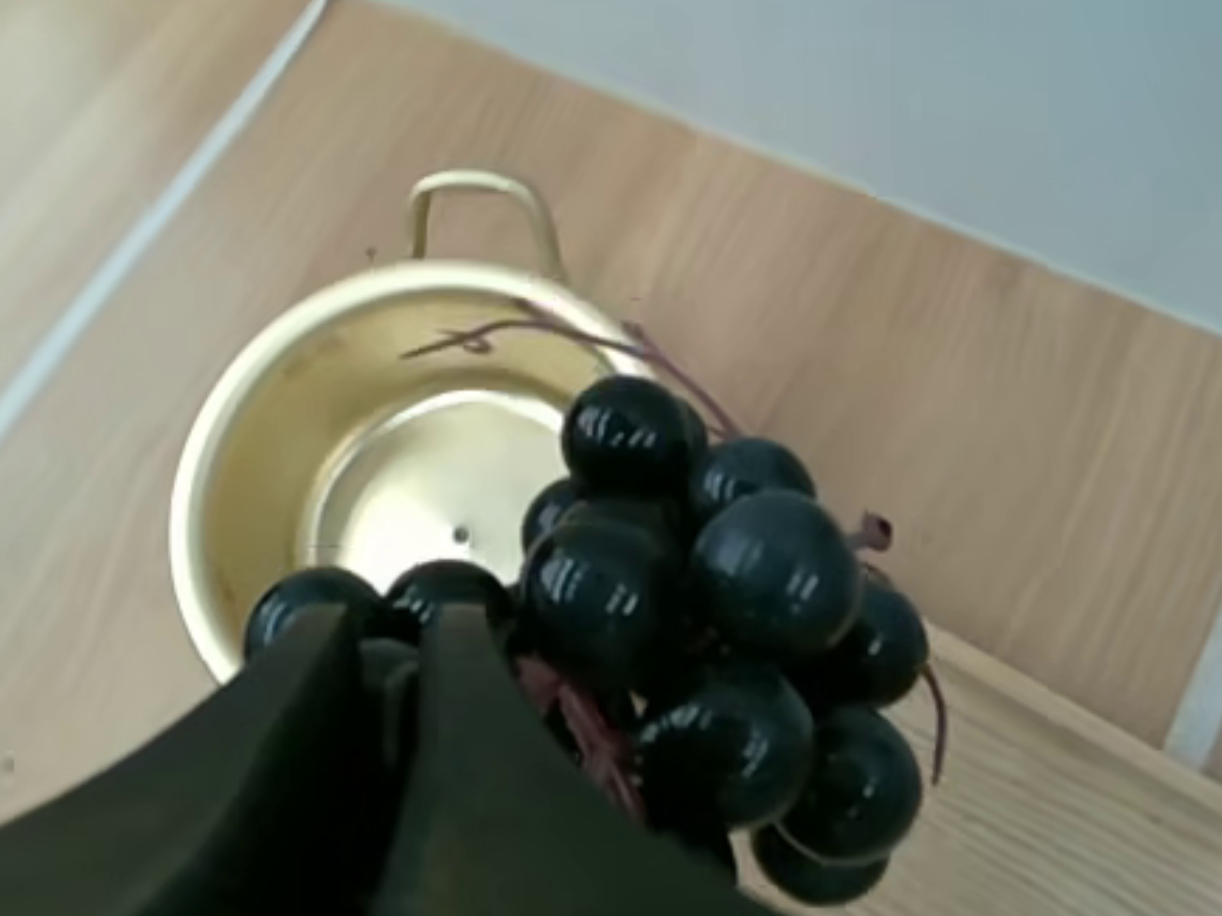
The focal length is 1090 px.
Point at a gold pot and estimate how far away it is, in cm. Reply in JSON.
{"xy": [335, 450], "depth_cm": 41.5}
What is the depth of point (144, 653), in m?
0.412
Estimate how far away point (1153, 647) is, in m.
0.346
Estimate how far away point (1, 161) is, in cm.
53.6
